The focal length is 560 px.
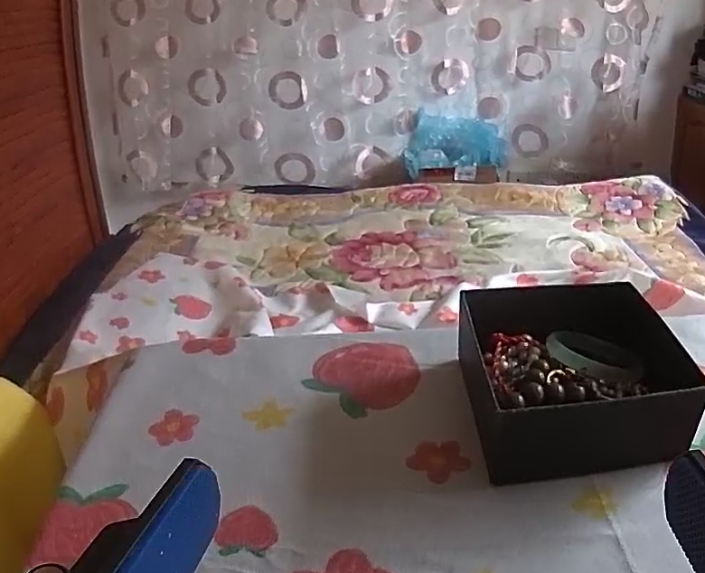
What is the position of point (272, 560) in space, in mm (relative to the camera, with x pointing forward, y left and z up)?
(256, 45, -137)

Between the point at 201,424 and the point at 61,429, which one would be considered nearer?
the point at 201,424

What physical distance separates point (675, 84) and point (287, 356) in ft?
7.31

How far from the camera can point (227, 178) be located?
2.18m

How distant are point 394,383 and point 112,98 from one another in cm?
209.7

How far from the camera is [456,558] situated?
0.810ft

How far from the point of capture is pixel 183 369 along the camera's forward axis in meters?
0.41

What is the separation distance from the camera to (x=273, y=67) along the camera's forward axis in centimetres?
198.0

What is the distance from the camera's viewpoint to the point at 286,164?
215.8cm

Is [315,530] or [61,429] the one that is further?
[61,429]

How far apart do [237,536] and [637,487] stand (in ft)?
0.73

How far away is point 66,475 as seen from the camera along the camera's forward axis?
0.32m

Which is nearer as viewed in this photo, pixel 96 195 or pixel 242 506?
pixel 242 506

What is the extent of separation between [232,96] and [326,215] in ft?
3.05

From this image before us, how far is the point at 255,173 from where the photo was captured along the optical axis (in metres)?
2.17

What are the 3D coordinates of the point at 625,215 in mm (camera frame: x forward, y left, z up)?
(1299, -693, 188)

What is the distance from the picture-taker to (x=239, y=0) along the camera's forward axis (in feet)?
6.11
